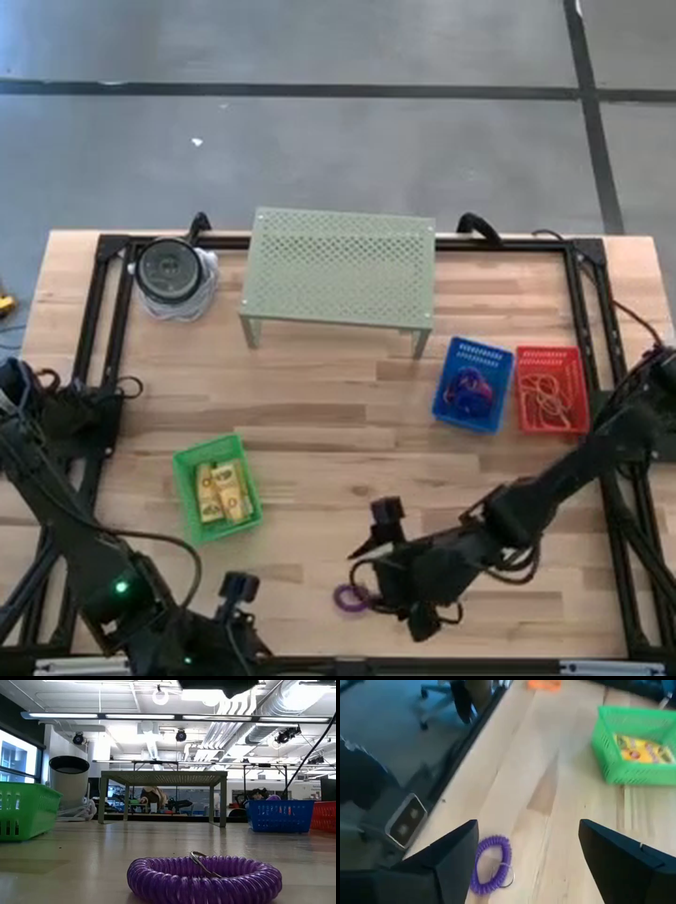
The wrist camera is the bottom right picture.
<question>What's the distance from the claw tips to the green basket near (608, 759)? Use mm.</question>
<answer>Roughly 213 mm.</answer>
